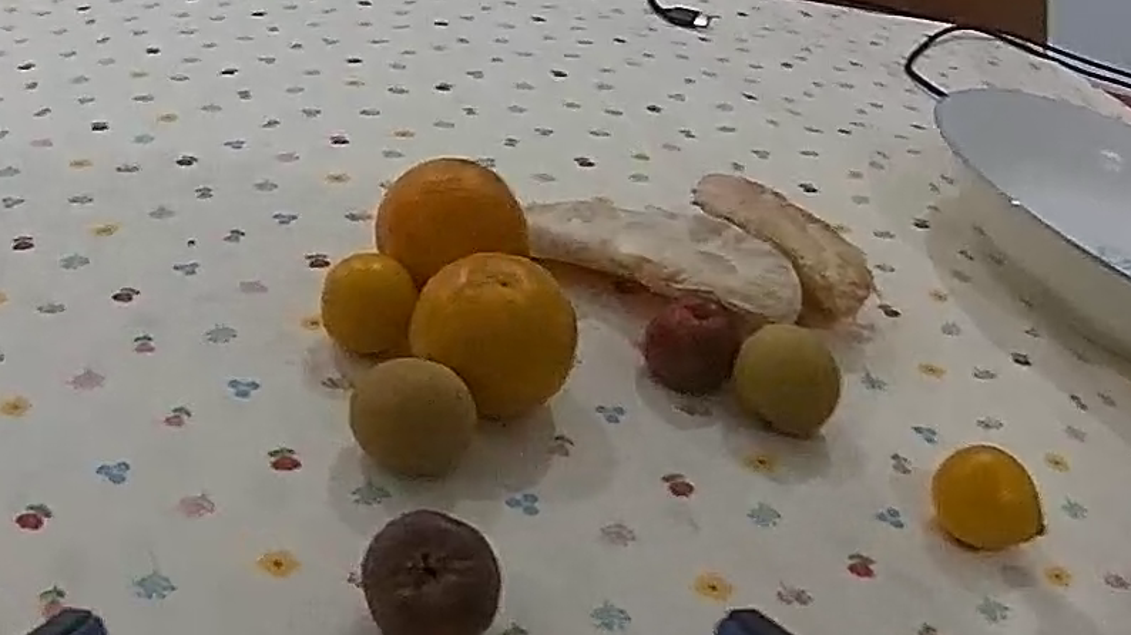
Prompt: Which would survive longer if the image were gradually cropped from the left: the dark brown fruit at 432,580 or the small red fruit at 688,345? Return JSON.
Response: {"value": "the small red fruit"}

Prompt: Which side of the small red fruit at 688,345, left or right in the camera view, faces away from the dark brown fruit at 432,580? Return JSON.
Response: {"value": "right"}

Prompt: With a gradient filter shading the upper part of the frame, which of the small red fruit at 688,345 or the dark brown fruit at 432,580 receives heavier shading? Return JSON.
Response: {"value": "the small red fruit"}

